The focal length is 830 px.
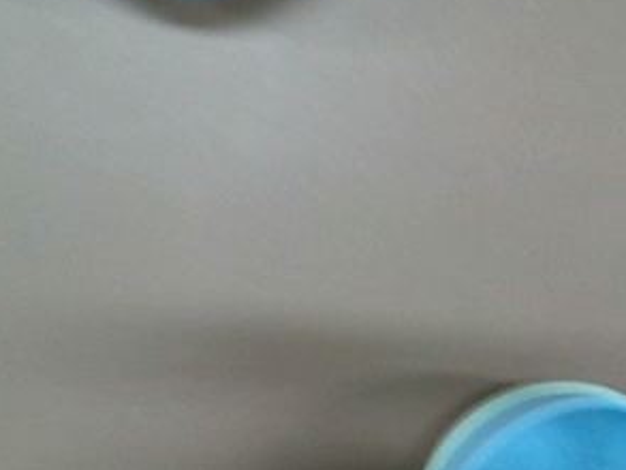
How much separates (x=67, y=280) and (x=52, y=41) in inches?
4.35

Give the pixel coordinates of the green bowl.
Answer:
[439, 460]

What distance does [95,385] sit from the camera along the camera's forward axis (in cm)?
40.7

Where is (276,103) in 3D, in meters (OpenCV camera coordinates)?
(-0.016, -0.062, 0.400)

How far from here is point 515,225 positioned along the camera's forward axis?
40.8cm

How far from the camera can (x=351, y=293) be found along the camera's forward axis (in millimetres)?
408

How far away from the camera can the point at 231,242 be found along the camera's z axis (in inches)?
15.93

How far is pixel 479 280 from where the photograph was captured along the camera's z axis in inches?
16.11

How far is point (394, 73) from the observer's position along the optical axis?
15.76 inches

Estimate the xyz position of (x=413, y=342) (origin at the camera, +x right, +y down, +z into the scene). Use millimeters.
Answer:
(51, 54, 411)

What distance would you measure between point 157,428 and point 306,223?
124mm

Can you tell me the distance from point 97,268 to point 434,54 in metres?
0.19

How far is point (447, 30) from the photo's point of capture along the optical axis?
39.9 centimetres

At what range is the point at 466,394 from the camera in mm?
413

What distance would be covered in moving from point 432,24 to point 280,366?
18.1cm
